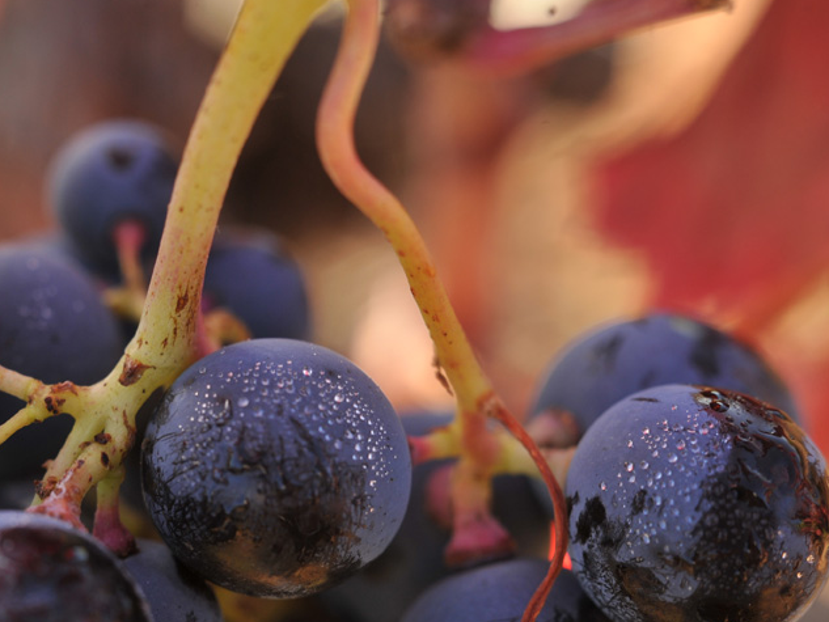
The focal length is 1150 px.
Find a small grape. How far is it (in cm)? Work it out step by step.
Location: (652, 365)
Opposite edges: (542, 379), (768, 363)
Apparent span = sqrt((768 - 542)^2 + (379 - 363)^2) = 227 px
Actual span ≈ 1.4 cm
Distance from the camera = focal length * actual span / apparent span = 1150 * 1.4 / 227 = 7.1 cm
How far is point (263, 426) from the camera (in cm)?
5.2
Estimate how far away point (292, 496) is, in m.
0.052
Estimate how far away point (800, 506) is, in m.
0.054
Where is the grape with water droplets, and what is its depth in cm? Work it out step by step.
Location: (275, 468)
Opposite edges: (144, 448), (409, 486)
Apparent span = sqrt((409 - 144)^2 + (486 - 448)^2) = 268 px
Actual span ≈ 1.2 cm
Distance from the camera = focal length * actual span / apparent span = 1150 * 1.2 / 268 = 5.1 cm
